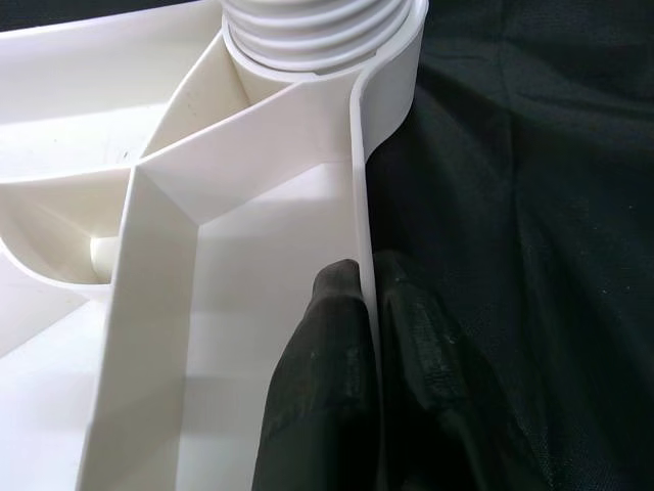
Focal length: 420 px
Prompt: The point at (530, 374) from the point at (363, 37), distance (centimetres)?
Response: 9.9

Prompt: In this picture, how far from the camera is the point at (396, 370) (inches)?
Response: 2.4

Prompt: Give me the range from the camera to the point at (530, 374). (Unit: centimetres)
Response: 10.8

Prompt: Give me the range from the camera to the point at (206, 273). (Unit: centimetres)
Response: 14.4

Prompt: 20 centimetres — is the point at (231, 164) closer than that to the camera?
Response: Yes.

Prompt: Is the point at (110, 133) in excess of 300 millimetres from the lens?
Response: No.

